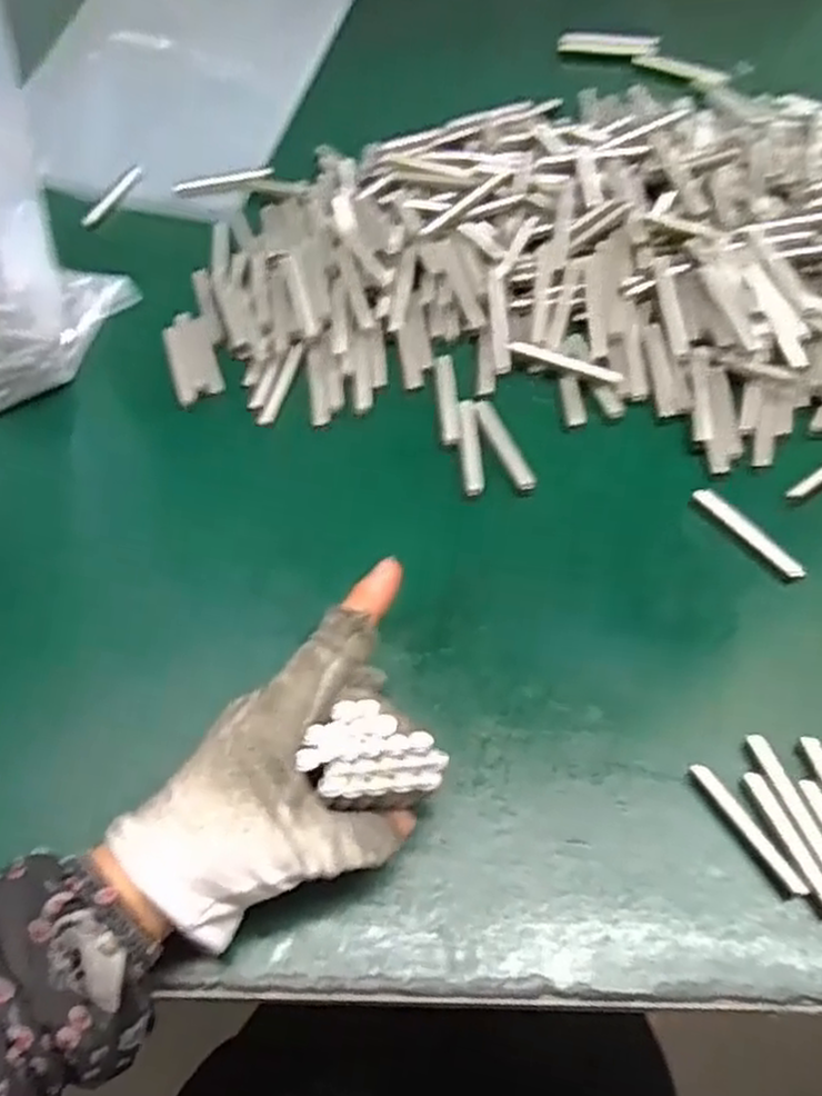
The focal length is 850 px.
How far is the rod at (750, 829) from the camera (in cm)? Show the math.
Edges: (692, 765), (801, 897)
Real size ≈ 6.7 cm
Size in pixels = √((801 − 692)² + (897 − 765)²) = 171 px
Depth = focal length × real size ÷ size in pixels = 850 × 6.7 ÷ 171 = 33.3 cm
